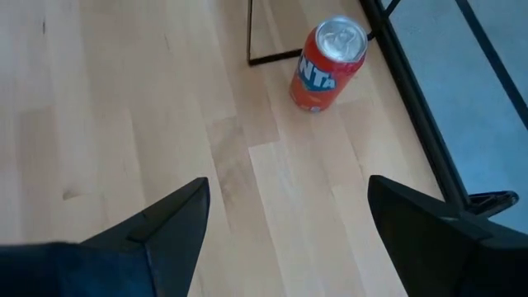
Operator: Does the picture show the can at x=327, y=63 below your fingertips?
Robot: no
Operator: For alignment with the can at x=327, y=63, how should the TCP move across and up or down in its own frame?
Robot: right: 54 millimetres and up: 41 millimetres
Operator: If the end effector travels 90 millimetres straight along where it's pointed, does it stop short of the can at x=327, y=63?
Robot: yes
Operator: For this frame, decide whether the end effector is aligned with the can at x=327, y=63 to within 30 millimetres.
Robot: no
